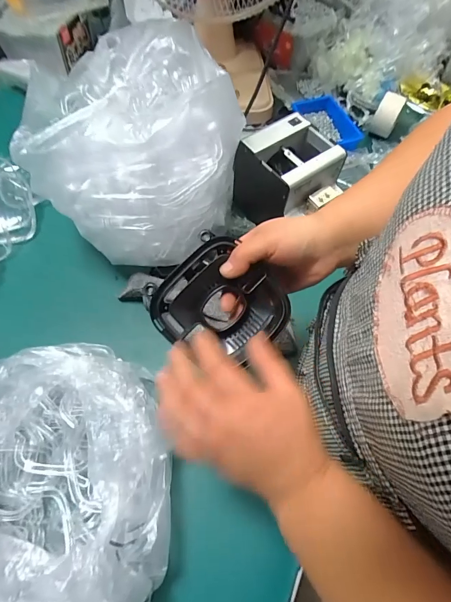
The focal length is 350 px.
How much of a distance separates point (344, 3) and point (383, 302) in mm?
882

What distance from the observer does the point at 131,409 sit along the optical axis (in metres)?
0.435

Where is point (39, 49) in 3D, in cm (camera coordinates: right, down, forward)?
(-39.4, -53.3, 73.3)

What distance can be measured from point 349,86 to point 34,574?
1.008 meters

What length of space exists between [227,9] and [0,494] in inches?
33.58

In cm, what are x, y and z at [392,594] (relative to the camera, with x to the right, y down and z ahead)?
(10.3, 18.1, 21.8)

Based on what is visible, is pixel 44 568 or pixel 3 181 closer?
pixel 44 568

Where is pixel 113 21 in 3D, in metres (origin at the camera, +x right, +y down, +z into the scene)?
(-0.259, -0.645, 0.798)

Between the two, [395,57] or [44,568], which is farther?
[395,57]

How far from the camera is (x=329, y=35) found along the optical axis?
0.788 m

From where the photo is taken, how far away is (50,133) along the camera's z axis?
42.7cm

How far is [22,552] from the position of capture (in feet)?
1.225

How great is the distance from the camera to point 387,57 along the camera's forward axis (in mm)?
774

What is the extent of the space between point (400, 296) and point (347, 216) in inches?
5.31

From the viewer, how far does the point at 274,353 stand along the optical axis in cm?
30.9

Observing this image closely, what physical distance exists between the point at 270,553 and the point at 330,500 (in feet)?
0.863

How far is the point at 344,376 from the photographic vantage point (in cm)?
29.1

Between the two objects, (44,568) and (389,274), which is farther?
(44,568)

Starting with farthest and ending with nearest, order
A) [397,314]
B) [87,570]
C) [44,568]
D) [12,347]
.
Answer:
[12,347] → [44,568] → [87,570] → [397,314]

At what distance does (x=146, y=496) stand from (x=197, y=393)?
21.9 cm

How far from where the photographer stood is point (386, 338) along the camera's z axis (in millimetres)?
235

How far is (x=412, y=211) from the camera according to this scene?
0.236m

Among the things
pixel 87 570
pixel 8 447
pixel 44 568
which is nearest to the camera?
pixel 87 570
